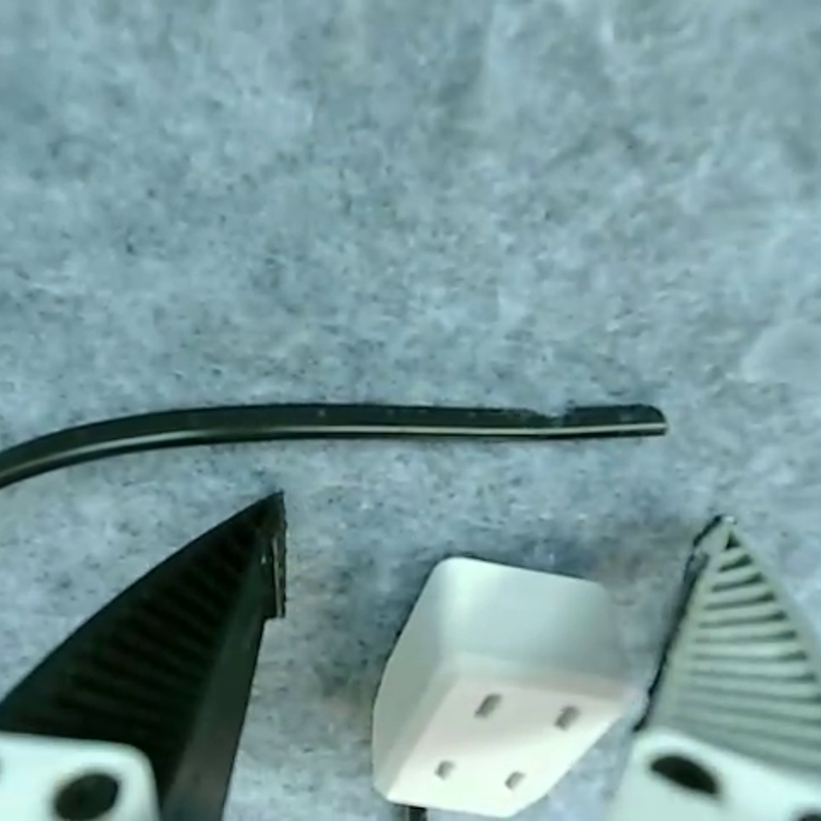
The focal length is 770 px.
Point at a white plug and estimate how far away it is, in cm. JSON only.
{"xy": [503, 685], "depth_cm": 10.9}
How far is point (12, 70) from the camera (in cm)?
8.9
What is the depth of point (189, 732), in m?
0.08
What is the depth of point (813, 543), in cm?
12.2
